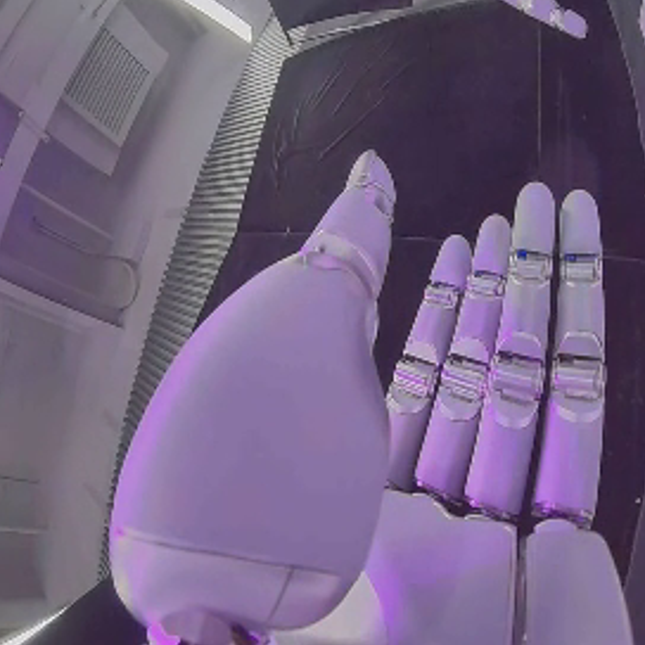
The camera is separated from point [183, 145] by 1.75 m.
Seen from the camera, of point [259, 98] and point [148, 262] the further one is point [148, 262].
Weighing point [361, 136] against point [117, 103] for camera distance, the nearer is point [361, 136].
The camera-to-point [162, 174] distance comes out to 1.81 m.
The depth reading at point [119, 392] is 1.63 m.
